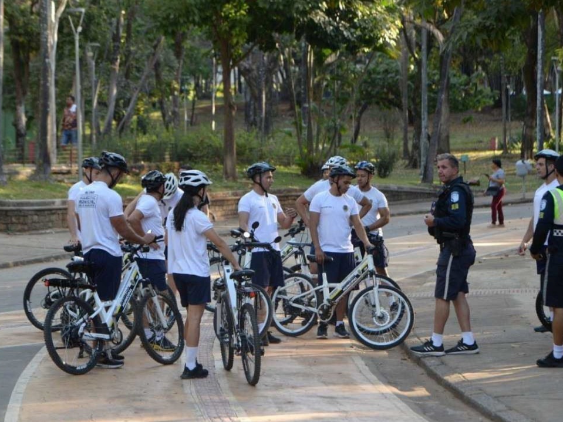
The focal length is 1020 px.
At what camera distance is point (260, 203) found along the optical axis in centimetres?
1090

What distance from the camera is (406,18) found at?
39.3 m

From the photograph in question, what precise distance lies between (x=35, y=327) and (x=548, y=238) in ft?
19.4

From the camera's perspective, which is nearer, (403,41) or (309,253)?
(309,253)

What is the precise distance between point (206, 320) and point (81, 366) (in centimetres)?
351

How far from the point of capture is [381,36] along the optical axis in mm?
30970

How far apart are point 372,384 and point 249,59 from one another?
42.0m

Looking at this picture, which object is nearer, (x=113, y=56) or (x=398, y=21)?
(x=398, y=21)

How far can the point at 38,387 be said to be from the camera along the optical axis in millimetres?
8682

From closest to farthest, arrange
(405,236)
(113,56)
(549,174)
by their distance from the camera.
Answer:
(549,174) < (405,236) < (113,56)

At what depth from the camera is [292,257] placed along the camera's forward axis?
59.0ft

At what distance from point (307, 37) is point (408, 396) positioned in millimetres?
22295

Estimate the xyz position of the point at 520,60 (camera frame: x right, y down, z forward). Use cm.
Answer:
(1243, -782, 5297)

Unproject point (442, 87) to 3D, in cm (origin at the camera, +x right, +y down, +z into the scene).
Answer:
(577, -443, 3637)

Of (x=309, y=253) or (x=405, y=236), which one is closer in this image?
(x=309, y=253)

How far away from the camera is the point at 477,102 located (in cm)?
5445

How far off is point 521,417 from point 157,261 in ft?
14.4

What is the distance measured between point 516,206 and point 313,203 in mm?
22570

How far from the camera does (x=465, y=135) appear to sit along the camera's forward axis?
6600 cm

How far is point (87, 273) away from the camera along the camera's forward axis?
9.41 metres

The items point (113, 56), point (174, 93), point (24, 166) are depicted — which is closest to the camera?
point (24, 166)

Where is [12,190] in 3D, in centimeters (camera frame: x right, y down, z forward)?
(-675, -52, 2545)

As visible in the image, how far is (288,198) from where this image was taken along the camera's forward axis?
100ft
